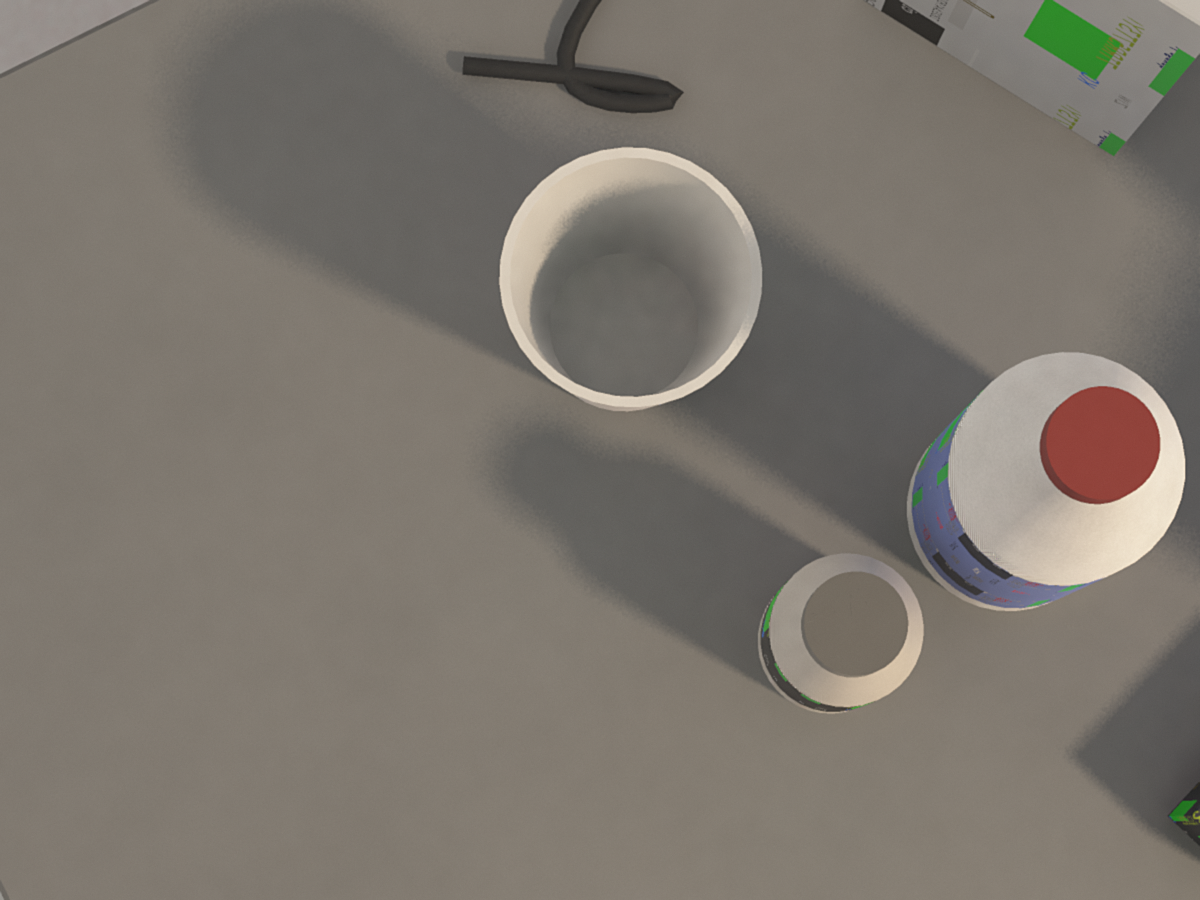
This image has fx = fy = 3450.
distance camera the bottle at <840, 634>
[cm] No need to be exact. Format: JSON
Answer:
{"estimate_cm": 99}
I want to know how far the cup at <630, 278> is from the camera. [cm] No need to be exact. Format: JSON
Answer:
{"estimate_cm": 110}
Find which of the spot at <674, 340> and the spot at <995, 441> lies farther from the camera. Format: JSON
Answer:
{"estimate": "spot at <674, 340>"}
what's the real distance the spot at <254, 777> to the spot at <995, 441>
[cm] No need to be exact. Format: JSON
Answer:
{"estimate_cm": 28}
